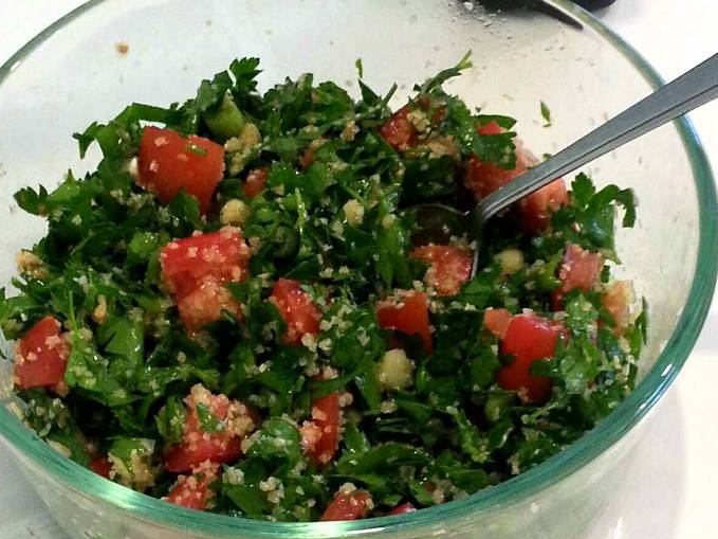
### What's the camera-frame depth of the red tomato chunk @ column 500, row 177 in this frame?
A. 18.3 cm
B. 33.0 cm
B

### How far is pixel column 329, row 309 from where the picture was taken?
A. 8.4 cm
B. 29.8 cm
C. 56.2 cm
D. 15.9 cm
B

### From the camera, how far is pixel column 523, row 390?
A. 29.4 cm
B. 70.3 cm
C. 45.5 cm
A

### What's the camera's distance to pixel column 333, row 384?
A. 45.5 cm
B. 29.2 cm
B

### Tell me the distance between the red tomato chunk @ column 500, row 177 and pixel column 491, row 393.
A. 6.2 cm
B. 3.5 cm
A

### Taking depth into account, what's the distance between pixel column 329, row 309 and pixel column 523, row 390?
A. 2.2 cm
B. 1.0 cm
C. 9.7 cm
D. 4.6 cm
D

